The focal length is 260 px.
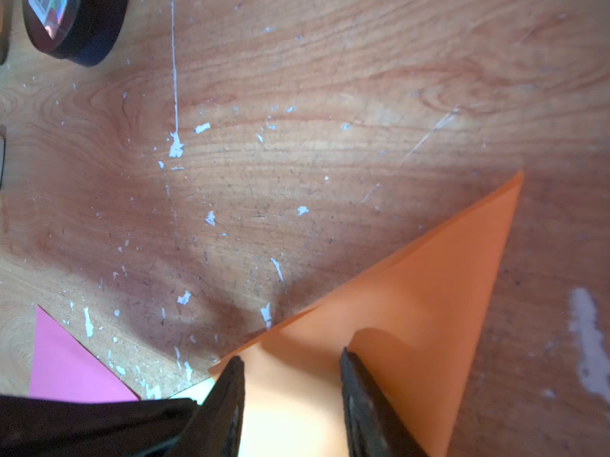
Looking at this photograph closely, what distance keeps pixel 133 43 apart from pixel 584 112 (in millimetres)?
211

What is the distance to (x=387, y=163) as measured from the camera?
0.304 ft

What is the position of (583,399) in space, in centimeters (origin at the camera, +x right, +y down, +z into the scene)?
(7.5, 4.3, 7.4)

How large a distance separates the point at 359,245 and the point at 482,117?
5.4 centimetres

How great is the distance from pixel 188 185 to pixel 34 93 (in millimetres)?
207

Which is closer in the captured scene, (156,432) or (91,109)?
(156,432)

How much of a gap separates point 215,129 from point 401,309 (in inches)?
4.40

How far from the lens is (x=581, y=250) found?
0.239ft

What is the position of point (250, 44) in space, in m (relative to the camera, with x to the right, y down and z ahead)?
(-0.025, -0.079, 0.115)

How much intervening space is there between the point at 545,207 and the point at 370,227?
0.049 metres

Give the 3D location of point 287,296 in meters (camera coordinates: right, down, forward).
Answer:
(-0.008, 0.027, 0.111)

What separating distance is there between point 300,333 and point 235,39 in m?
0.129

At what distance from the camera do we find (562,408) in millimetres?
75

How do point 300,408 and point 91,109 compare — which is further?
point 91,109

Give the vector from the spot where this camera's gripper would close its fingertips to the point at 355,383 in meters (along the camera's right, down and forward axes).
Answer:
(0.019, -0.005, -0.016)

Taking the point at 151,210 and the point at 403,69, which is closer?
the point at 403,69

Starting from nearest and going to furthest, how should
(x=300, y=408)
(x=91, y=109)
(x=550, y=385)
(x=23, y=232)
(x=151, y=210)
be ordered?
(x=550, y=385) → (x=300, y=408) → (x=151, y=210) → (x=91, y=109) → (x=23, y=232)

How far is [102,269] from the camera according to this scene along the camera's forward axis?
17.0 cm

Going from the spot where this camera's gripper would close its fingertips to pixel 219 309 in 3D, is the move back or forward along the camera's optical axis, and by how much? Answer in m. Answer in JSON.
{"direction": "forward", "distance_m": 0.031}

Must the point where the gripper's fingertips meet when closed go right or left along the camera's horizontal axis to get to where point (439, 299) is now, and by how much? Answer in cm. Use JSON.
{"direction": "right", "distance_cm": 4.8}

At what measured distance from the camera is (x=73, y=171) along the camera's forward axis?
18.4 centimetres

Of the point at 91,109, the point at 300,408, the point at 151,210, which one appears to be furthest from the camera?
the point at 91,109

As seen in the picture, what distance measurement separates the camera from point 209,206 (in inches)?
5.03

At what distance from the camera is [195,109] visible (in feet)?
0.429

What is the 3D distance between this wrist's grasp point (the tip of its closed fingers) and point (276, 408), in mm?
30

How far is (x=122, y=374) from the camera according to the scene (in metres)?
0.164

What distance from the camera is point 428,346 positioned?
8.8 centimetres
